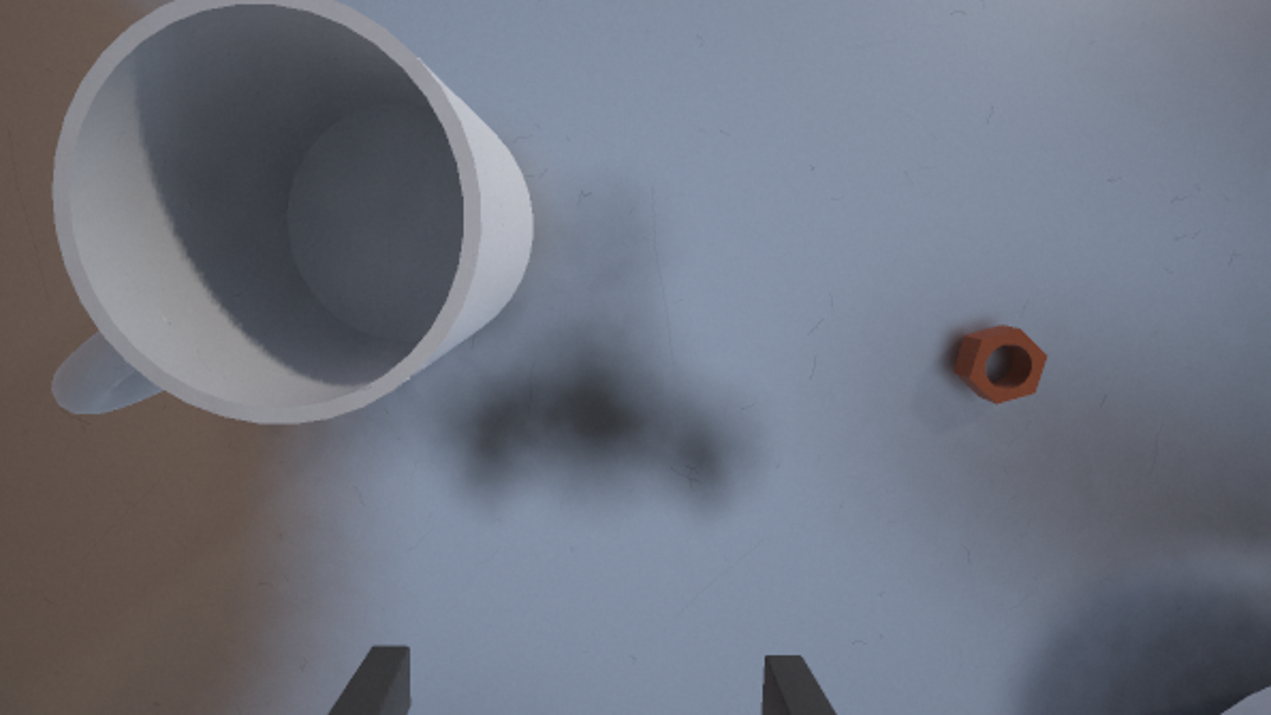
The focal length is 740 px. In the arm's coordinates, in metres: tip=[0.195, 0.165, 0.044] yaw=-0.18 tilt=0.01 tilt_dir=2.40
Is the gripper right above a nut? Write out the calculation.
Nut: pixel (1017, 372)
Spot straight below the gripper: (591, 557)
Gap right in the picture ~ 0.122 m
Gap up in the picture ~ 0.062 m
Picture right, in the arm's axes = (cos(yaw), sin(yaw)) = (cos(-0.18), sin(-0.18)) = (0.984, -0.179)
Picture up, in the arm's axes = (-sin(yaw), cos(yaw)) = (0.179, 0.984)
Move = gap right * picture right + gap up * picture up = 0.122 * (0.984, -0.179) + 0.062 * (0.179, 0.984) = (0.131, 0.039) m
Goal = tip + move = (0.195, 0.165) + (0.131, 0.039) = (0.326, 0.204) m
Distance to move = sqrt(0.131**2 + 0.039**2) = 0.137 m
Lined up (within 0.02 m)? 0.137 >= 0.02, so no
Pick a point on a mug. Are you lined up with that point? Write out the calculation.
Mug: pixel (276, 212)
Spot straight below the gripper: (591, 557)
Gap right in the picture ~ -0.090 m
Gap up in the picture ~ 0.104 m
Picture right, in the arm's axes = (cos(yaw), sin(yaw)) = (cos(-0.18), sin(-0.18)) = (0.984, -0.179)
Picture up, in the arm's axes = (-sin(yaw), cos(yaw)) = (0.179, 0.984)
Move = gap right * picture right + gap up * picture up = -0.090 * (0.984, -0.179) + 0.104 * (0.179, 0.984) = (-0.070, 0.118) m
Goal = tip + move = (0.195, 0.165) + (-0.070, 0.118) = (0.125, 0.283) m
Distance to move = sqrt((-0.070)**2 + 0.118**2) = 0.137 m
Lined up (within 0.02 m)? 0.137 >= 0.02, so no
